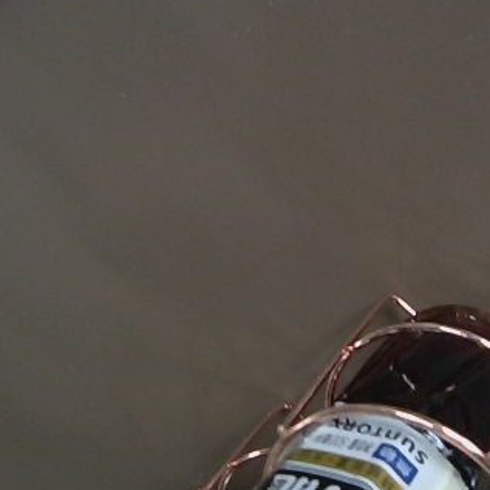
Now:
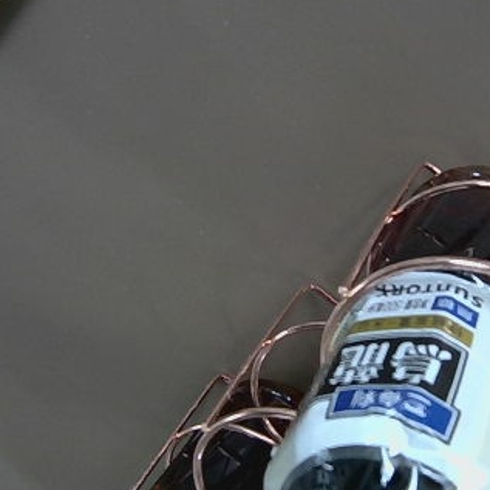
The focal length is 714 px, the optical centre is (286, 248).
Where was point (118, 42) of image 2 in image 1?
[21, 110]
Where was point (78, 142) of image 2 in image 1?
out of view
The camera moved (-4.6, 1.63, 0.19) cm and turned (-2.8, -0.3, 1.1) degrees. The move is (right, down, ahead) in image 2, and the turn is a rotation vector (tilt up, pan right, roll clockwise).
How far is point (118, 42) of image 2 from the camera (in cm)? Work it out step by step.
Same point in image 1: (21, 110)
Lens distortion: small
With the camera's turn undone = (21, 110) rotated by (2.8, 0.3, -1.1) degrees = (20, 79)
Shift in x = 20 - 118 = -98 px
Pixels from centre = 20 - 286 = -266 px
Depth = (focal length * move right - pixels from centre * move ahead) / shift = (714 * (-4.6) - (-266) * 0.19) / (-98) = (-3284.4 - (-50.54)) / (-98) = -3233.86 / (-98) = 33.0 cm
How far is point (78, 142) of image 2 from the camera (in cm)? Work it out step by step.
Same point in image 1: out of view, so can't triangulate
Estimated depth: about 36.1 cm
